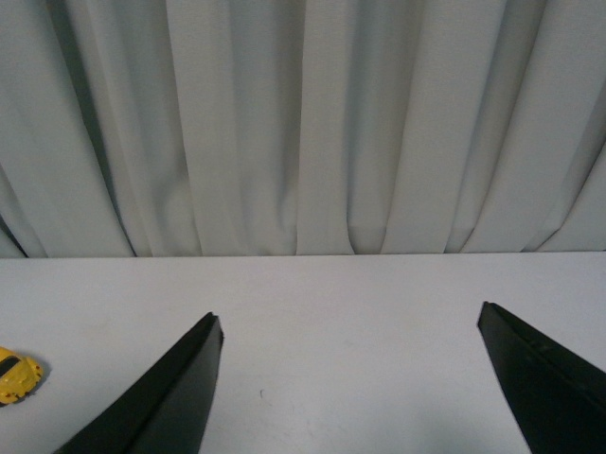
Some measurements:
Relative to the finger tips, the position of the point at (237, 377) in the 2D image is lower.
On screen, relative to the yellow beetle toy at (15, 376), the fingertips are higher.
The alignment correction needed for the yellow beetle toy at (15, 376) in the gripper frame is 0.290 m to the left and 0.237 m down.
